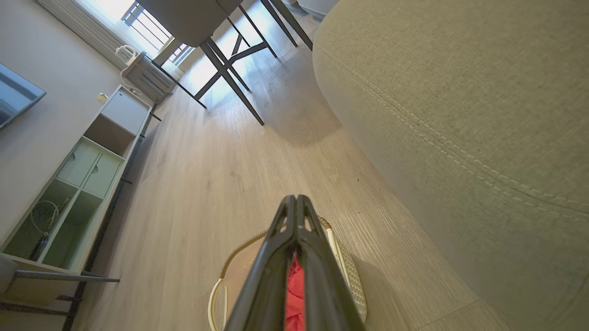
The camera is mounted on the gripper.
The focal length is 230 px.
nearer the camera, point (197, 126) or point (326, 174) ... point (326, 174)
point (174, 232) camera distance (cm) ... 105
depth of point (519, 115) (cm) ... 15
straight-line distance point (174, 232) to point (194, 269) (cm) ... 31
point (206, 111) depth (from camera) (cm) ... 173
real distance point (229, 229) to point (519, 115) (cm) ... 82
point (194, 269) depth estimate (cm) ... 82
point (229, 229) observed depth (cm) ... 81
